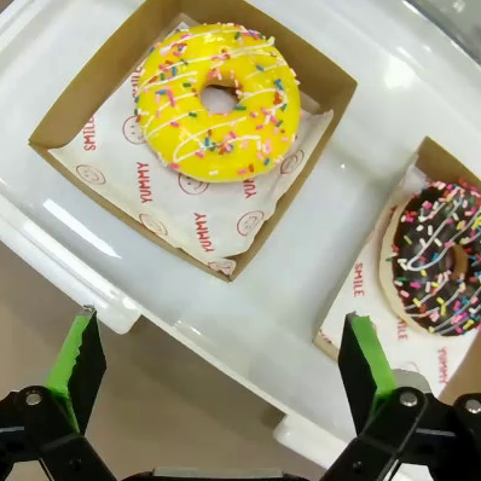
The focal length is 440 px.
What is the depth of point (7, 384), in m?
0.23
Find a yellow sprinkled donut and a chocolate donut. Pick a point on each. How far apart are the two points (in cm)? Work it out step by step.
Yellow sprinkled donut: at (235, 145), depth ≈ 22.3 cm
Chocolate donut: at (444, 260), depth ≈ 22.3 cm
Offset in the image plane ≈ 13.7 cm
Depth offset = 22.3 − 22.3 = 0.0 cm
Straight-line distance = √(offset in the image plane² + depth offset²) = √(13.7² + 0.0²) = 13.7 cm
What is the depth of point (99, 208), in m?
0.25
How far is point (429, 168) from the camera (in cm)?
25.6
